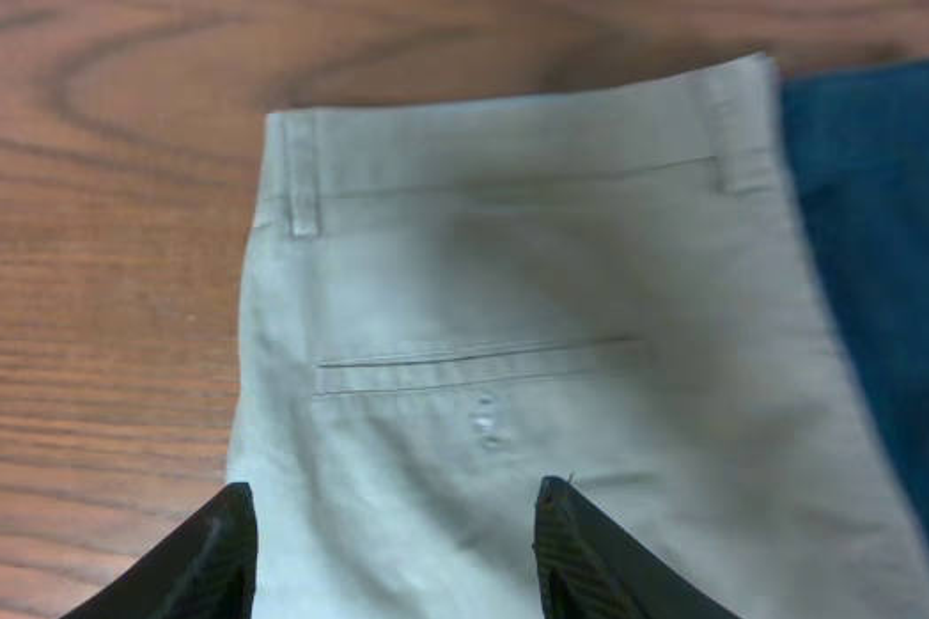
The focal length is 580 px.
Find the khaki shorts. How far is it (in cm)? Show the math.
Pixel: (532, 311)
Edges: (236, 419), (840, 347)
Size in the image = √((840 - 236)² + (419 - 347)²) = 608 px
True size ≈ 25.6 cm
Depth = focal length × true size / size in the image = 580 × 25.6 / 608 = 24.4 cm
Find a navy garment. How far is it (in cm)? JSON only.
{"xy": [871, 121], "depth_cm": 25.3}
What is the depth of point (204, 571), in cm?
7.3
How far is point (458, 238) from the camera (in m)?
0.254
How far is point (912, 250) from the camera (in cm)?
24.5
